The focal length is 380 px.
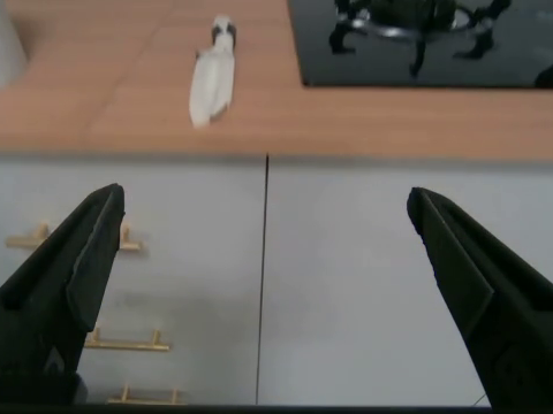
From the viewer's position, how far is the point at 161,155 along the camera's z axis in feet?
1.083

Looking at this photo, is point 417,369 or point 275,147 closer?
point 275,147

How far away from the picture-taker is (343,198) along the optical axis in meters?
0.380

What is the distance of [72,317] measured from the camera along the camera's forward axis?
0.286ft

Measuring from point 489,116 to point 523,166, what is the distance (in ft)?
0.178

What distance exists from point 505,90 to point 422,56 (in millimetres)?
97

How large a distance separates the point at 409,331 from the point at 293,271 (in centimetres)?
25.5

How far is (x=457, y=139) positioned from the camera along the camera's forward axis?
1.105 ft

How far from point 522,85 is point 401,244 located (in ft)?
0.669

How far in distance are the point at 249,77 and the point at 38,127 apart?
0.209m

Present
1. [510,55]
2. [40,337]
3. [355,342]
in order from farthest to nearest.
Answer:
[355,342] > [510,55] > [40,337]

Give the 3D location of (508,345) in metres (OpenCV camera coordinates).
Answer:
(0.050, 0.030, 0.086)

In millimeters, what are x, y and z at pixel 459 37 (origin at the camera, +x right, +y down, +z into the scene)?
(234, -220, 508)

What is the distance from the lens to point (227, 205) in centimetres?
38.2

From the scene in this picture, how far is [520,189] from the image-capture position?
381 mm

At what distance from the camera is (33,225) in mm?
389

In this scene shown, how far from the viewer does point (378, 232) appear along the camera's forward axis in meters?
0.422

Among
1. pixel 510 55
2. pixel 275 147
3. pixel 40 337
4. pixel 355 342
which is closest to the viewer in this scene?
pixel 40 337

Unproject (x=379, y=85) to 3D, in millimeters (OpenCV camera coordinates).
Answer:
(103, -123, 393)

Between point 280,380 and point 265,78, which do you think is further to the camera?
point 280,380

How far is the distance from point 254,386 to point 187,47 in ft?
2.049

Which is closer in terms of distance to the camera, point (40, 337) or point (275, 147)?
point (40, 337)

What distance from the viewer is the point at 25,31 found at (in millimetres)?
481
